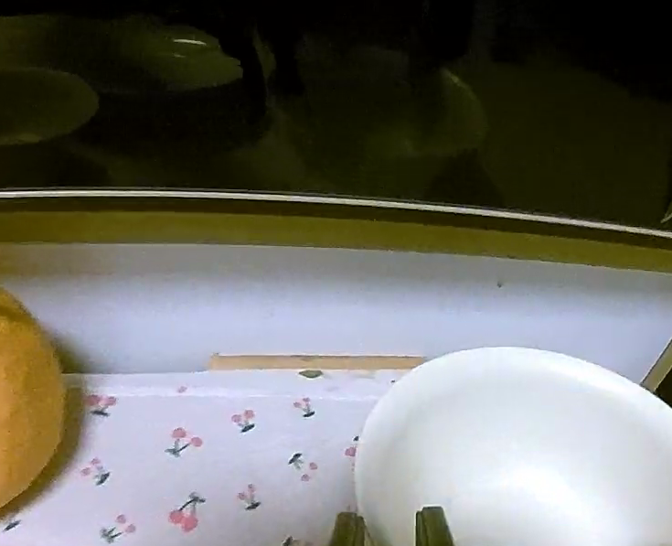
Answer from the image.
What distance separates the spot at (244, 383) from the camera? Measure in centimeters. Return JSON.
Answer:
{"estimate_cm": 31.4}
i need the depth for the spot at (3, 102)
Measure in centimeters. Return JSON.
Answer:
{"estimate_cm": 19.1}
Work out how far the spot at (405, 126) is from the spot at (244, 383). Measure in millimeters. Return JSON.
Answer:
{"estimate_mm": 151}
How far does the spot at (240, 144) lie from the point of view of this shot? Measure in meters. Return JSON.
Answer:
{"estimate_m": 0.219}
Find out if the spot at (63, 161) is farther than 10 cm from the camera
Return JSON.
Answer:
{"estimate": true}
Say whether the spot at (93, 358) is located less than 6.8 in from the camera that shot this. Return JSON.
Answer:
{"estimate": false}
